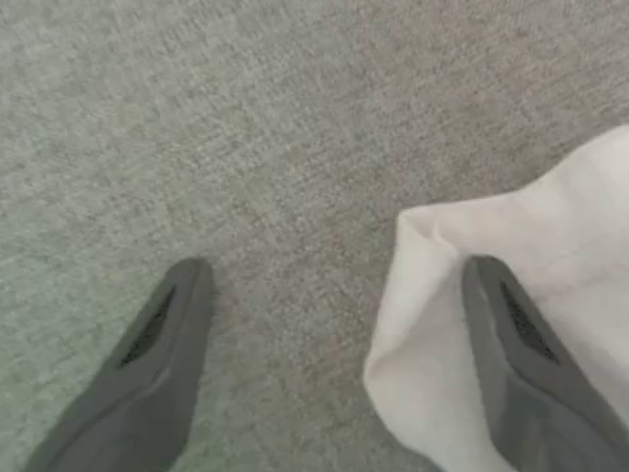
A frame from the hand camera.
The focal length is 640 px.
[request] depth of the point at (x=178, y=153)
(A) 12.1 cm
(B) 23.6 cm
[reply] (A)
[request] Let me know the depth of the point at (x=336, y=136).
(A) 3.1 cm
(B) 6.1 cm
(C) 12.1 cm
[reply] (C)
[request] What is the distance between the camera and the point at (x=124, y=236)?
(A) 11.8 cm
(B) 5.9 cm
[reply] (A)
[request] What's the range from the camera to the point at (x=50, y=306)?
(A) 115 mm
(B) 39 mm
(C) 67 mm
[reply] (A)
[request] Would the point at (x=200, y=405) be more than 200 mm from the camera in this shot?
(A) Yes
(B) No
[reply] (B)
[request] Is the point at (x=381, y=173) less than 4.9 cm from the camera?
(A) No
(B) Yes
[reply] (A)
